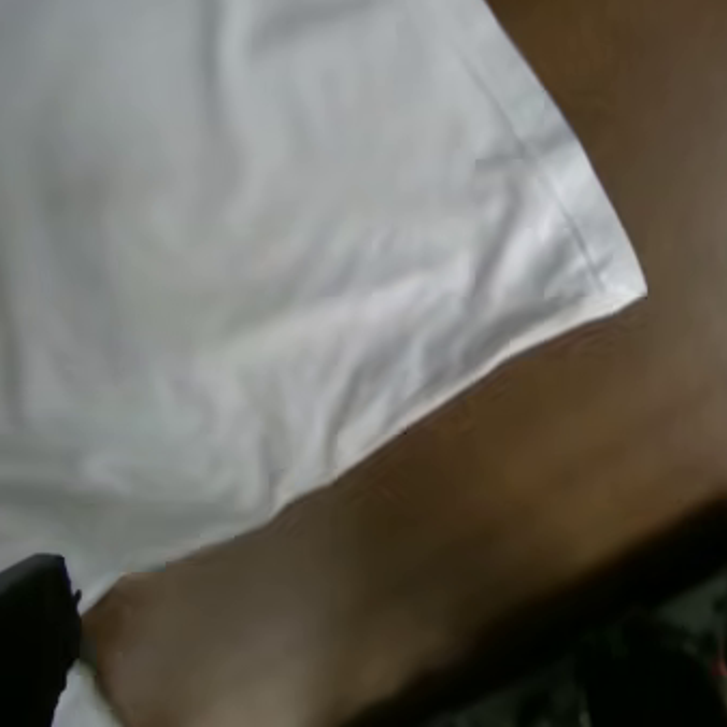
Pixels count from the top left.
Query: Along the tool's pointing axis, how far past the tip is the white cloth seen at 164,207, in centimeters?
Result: Estimated 23.6 centimeters.
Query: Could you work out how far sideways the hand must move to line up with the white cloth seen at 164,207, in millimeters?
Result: Around 108 millimeters to the left.
